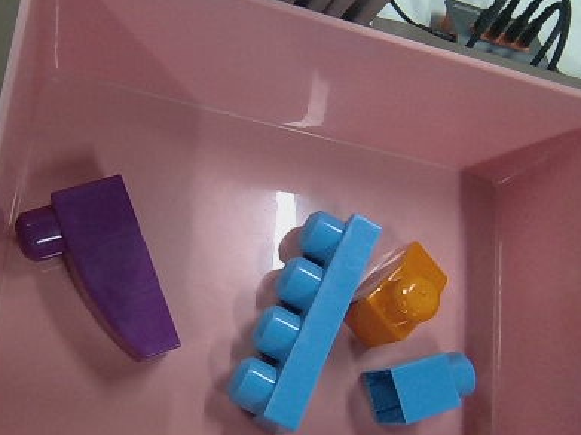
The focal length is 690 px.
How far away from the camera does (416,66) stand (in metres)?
0.37

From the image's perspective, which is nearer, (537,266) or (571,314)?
(571,314)

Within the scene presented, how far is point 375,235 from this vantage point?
1.300ft

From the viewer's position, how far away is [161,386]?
1.176ft

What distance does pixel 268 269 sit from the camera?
1.319ft

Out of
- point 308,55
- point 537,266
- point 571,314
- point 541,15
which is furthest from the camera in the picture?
point 541,15

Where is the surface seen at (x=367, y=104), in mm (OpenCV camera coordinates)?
(43, -64, 407)

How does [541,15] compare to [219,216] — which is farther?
[541,15]

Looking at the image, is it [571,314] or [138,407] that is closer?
[138,407]

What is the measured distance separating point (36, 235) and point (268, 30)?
0.15 m

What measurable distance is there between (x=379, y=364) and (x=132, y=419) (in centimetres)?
15.0

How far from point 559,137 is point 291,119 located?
0.513 feet

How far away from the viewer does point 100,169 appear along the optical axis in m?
0.38

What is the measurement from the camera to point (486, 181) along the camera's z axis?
0.48 meters

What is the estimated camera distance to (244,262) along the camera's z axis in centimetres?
39.8

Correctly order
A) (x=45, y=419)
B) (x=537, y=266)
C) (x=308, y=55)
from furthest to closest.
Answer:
(x=537, y=266) > (x=308, y=55) > (x=45, y=419)

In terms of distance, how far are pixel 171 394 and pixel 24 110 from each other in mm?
164

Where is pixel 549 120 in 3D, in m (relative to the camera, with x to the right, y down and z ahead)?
(0.146, -0.054, 0.415)

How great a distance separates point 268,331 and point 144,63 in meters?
0.16

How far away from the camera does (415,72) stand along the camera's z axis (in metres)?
0.38

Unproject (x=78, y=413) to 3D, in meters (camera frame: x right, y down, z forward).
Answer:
(-0.108, 0.100, 0.338)

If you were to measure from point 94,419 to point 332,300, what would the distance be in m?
0.14

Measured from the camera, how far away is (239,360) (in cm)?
38.0
